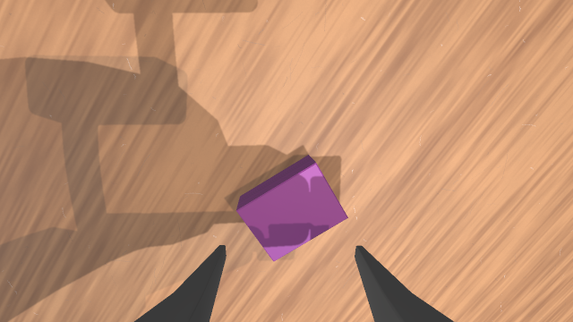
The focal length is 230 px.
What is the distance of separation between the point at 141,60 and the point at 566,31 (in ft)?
0.91

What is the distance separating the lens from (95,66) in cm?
13.2

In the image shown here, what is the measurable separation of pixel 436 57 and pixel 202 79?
5.98 inches

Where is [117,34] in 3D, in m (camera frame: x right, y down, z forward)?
(-0.096, -0.072, 0.130)

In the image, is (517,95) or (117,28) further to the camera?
(517,95)

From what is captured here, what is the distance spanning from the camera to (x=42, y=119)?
0.446 ft

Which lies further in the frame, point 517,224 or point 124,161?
point 517,224

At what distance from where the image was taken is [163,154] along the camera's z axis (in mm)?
147

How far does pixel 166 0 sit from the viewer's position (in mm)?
128

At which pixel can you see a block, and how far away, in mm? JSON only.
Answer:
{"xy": [290, 208], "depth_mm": 138}

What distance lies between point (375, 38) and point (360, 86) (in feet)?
0.10

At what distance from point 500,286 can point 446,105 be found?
0.17 m

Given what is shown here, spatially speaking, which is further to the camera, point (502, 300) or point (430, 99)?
point (502, 300)

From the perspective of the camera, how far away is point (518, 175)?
0.18m

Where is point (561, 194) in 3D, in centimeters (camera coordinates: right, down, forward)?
(22.4, 2.7, 18.4)

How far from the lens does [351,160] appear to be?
0.16 m

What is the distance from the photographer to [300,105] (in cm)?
14.9

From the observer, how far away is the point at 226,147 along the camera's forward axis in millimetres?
150
